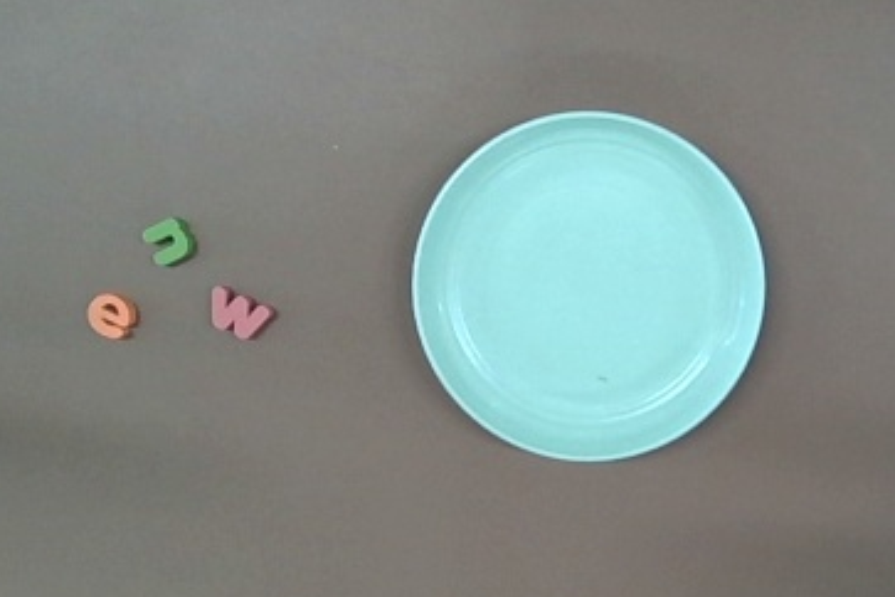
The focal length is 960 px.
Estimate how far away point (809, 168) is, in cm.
54.7
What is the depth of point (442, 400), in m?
0.579
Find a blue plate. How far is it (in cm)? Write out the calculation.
Position in the image: (588, 252)
Opposite edges: (465, 162), (711, 408)
Apparent size = sqrt((711 - 465)^2 + (408 - 162)^2) = 348 px
True size ≈ 19.7 cm
Distance = focal length * true size / apparent size = 960 * 19.7 / 348 = 54.3 cm
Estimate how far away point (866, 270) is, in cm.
55.7
